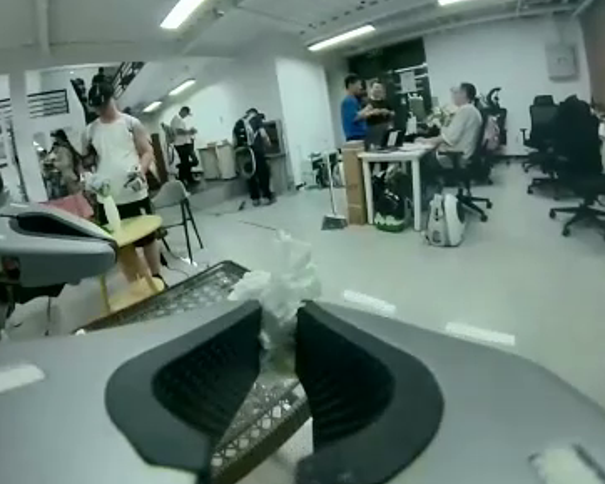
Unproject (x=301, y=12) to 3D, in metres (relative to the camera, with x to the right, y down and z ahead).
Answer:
(0.049, -3.223, 2.631)

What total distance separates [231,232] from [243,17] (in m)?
2.962

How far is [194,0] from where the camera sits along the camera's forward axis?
139.4 centimetres

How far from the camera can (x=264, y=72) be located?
3496mm

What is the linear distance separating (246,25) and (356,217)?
10.489 feet

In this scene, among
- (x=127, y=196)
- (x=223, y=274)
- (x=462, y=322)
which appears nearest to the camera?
(x=223, y=274)

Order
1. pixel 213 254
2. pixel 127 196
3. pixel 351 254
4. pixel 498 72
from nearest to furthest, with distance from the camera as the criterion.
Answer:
pixel 127 196 → pixel 351 254 → pixel 213 254 → pixel 498 72

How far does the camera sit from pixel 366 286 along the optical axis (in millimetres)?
1739

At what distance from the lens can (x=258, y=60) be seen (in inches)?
136.08

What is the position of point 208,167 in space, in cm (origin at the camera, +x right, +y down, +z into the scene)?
(-207.8, -157.8, 509.9)

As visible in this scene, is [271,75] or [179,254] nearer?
[179,254]

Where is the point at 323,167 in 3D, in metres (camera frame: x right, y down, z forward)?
(0.368, -1.245, 4.127)

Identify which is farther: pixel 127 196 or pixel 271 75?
pixel 271 75

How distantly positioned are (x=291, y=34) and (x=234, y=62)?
119.2 cm

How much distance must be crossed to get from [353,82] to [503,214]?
7.358ft

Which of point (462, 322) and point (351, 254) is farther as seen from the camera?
point (351, 254)

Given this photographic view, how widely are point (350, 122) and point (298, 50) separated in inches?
85.93

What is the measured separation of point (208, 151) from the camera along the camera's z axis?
4892 mm

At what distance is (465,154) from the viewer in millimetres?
1981

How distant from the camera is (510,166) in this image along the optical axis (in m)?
3.489

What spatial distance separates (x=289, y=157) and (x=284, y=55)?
1.779m

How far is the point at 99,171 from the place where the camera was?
1.362 m

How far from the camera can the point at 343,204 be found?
3279 millimetres
